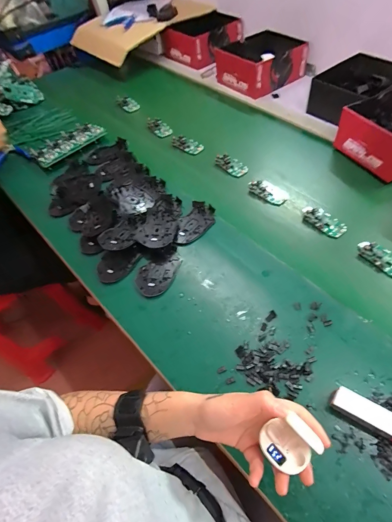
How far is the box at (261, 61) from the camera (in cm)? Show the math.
Edges: (216, 80), (308, 47)
Real size ≈ 31.8 cm
Apparent size = sqrt((308 - 216)^2 + (80 - 47)^2) = 98 px
Focal length ≈ 270 px
Distance = focal length * real size / apparent size = 270 * 31.8 / 98 = 87.6 cm
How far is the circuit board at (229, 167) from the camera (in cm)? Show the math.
Edges: (216, 156), (245, 174)
Real size ≈ 8.6 cm
Apparent size = sqrt((245 - 216)^2 + (174 - 156)^2) = 34 px
Distance = focal length * real size / apparent size = 270 * 8.6 / 34 = 68.3 cm
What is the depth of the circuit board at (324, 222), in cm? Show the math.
Edges: (302, 209), (343, 234)
Real size ≈ 10.1 cm
Apparent size = sqrt((343 - 302)^2 + (234 - 209)^2) = 48 px
Distance = focal length * real size / apparent size = 270 * 10.1 / 48 = 56.8 cm
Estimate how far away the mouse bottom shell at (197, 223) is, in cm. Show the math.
Edges: (209, 204), (178, 245)
Real size ≈ 10.9 cm
Apparent size = sqrt((209 - 178)^2 + (245 - 204)^2) = 51 px
Distance = focal length * real size / apparent size = 270 * 10.9 / 51 = 57.7 cm
